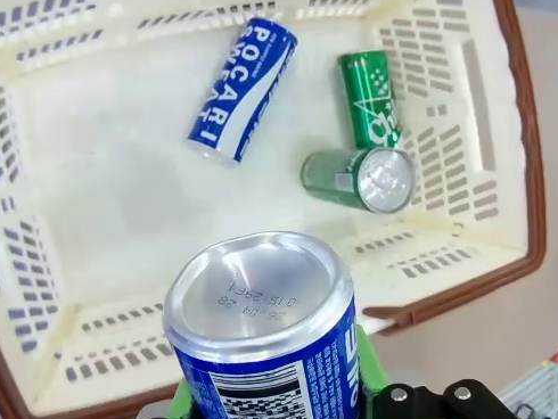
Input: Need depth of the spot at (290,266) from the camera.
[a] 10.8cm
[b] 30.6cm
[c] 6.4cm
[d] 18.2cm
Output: a
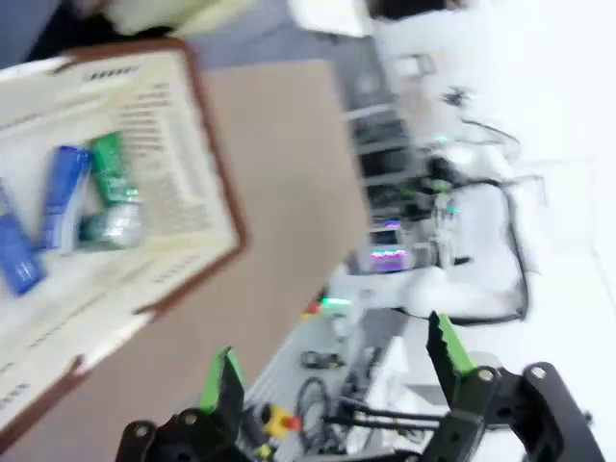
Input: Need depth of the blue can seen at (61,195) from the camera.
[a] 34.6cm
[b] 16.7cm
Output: a
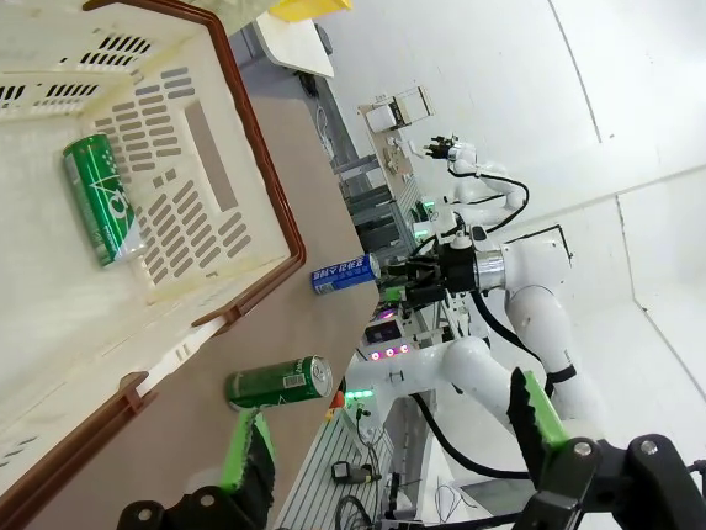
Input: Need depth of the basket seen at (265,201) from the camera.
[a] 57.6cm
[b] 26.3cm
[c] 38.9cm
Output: c
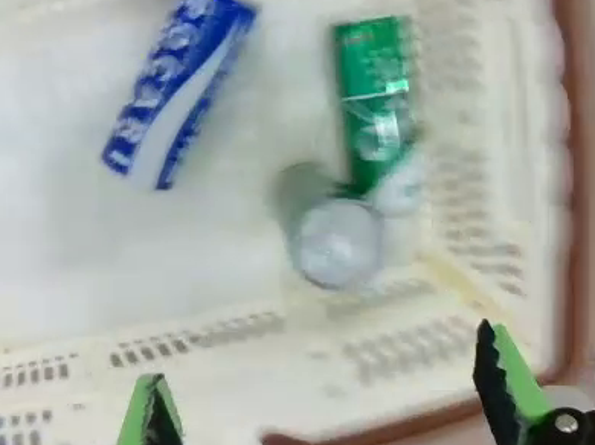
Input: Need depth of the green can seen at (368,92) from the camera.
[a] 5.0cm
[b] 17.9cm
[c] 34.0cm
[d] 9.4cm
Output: c
